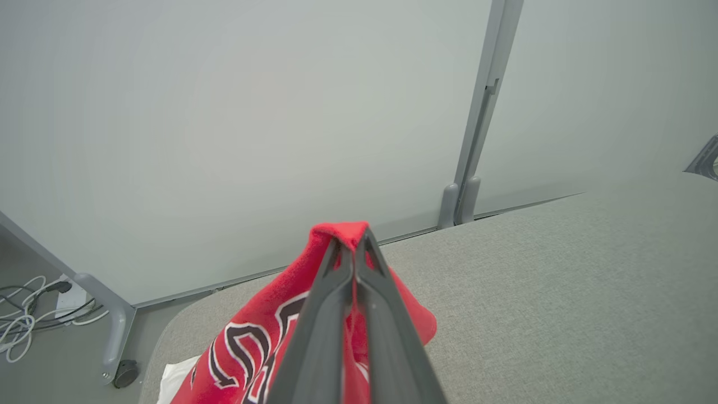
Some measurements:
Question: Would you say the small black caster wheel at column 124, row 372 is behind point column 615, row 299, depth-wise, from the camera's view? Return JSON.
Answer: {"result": true}

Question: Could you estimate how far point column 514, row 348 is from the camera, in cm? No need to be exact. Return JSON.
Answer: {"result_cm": 30}

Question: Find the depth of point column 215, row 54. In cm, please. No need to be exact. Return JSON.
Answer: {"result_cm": 40}

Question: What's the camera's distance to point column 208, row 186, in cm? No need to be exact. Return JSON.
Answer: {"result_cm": 54}

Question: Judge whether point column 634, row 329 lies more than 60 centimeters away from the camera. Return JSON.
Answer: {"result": false}

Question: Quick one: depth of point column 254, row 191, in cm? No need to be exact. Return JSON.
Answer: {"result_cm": 57}

